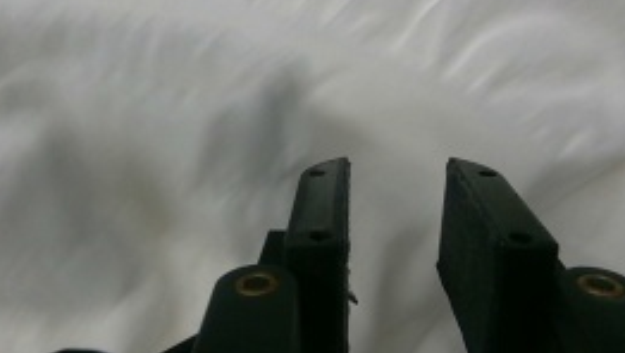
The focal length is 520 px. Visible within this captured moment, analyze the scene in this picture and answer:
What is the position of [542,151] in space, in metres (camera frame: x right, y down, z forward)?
(0.075, -0.008, 0.165)

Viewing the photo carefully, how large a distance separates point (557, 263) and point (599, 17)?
0.158m

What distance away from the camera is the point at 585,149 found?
16.3 cm

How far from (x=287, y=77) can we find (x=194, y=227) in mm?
67

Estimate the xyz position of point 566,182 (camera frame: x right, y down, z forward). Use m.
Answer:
(0.080, 0.002, 0.158)

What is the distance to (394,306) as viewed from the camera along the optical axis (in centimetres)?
14.9

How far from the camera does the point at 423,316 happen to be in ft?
0.481

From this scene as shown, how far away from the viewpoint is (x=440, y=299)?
0.148 m

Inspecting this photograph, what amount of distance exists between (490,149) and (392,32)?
66 mm

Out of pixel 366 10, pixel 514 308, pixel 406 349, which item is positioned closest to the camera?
pixel 514 308

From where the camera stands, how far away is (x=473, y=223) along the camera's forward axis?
8.5 centimetres

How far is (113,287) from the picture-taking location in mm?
173

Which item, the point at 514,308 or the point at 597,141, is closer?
the point at 514,308

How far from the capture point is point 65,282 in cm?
17.8

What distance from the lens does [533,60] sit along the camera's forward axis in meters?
0.186

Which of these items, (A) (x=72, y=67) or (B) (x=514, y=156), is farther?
(A) (x=72, y=67)

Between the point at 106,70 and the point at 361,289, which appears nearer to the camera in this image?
the point at 361,289

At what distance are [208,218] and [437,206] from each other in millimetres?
76

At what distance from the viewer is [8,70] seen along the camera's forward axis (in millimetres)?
245

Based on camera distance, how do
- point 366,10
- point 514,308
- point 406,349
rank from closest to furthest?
point 514,308
point 406,349
point 366,10

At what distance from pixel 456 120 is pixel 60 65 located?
174 millimetres

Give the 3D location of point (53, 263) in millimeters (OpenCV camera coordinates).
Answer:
(-88, 30, 183)

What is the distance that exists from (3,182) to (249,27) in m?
0.113
